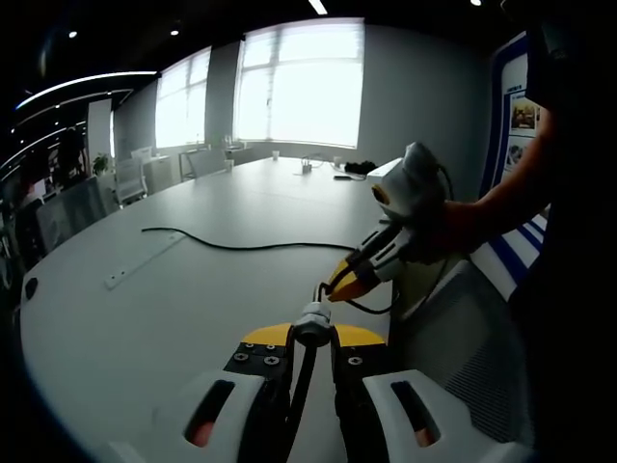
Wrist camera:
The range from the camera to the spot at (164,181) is 288 cm.
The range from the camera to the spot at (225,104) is 257 cm.
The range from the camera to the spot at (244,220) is 66 cm.
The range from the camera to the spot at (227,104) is 256 cm.
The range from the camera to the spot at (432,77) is 149 cm.
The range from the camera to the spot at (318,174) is 137 cm.
